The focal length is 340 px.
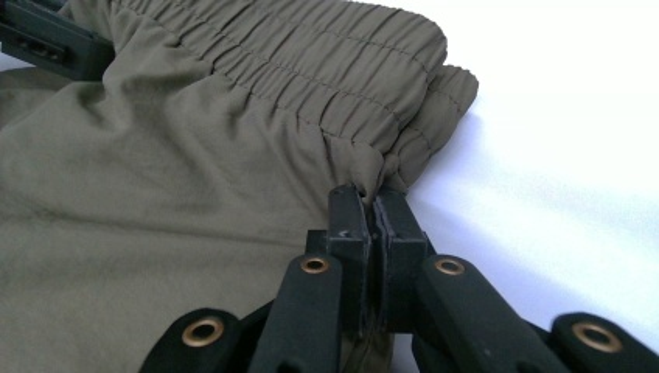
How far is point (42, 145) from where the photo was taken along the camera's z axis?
0.146 m

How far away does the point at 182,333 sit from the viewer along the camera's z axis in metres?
0.053

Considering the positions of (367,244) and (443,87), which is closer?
(367,244)

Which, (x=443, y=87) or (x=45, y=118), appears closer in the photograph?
(x=443, y=87)

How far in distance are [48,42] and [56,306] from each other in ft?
0.387

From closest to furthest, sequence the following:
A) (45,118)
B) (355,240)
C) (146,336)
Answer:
(355,240) < (146,336) < (45,118)

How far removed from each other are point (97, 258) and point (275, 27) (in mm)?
112

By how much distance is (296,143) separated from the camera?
0.370 feet

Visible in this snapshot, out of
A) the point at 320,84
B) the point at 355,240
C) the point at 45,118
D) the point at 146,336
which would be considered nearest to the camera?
the point at 355,240

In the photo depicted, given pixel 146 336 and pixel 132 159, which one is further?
pixel 132 159

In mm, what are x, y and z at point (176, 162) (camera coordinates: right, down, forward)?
(-61, -10, 135)

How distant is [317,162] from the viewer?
0.106 metres

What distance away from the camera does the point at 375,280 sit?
79mm

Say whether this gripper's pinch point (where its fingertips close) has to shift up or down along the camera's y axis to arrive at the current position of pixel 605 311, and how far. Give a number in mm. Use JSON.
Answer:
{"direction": "down", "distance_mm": 33}

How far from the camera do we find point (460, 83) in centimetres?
10.7

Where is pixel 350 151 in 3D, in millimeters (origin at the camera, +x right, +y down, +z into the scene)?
(6, -10, 100)

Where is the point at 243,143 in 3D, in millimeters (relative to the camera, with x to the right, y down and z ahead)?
(-32, -16, 125)

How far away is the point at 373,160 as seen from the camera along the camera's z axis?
0.316 feet

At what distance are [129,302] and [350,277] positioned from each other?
2.81 inches

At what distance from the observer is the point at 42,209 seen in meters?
0.133

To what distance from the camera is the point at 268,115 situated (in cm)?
12.5

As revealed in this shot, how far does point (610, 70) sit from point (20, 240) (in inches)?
9.58

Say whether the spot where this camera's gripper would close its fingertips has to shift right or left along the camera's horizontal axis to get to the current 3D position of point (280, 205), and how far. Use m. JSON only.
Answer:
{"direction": "left", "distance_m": 0.025}

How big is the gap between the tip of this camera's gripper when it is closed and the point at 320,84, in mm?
44

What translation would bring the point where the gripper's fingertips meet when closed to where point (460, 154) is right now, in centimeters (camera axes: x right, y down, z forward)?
(4.6, -2.0, 2.8)

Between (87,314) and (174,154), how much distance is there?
6.5 centimetres

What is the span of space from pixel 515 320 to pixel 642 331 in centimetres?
8.4
